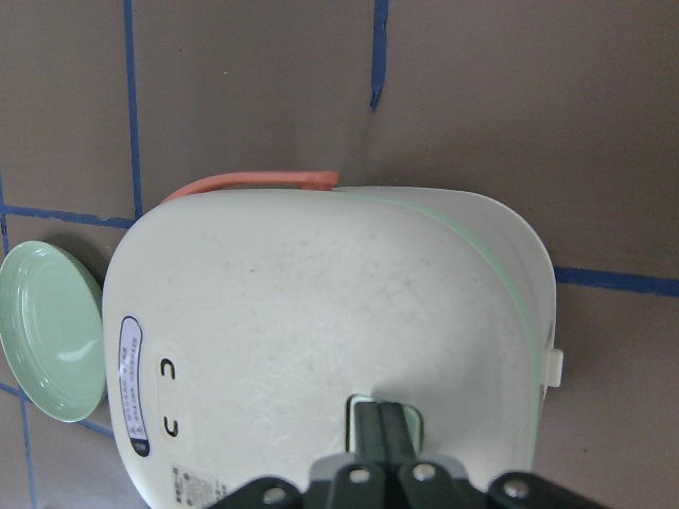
far object the point at (377,147) vs the point at (480,474) = The point at (377,147)
camera depth of the point at (220,155) = 0.41 m
distance from camera to the point at (138,369) = 0.20 m
nearer of the point at (191,105) and the point at (662,424) = The point at (662,424)
direct distance the point at (662,424)–the point at (480,474) = 0.20 m
the point at (479,81) z distance from camera = 0.30 m
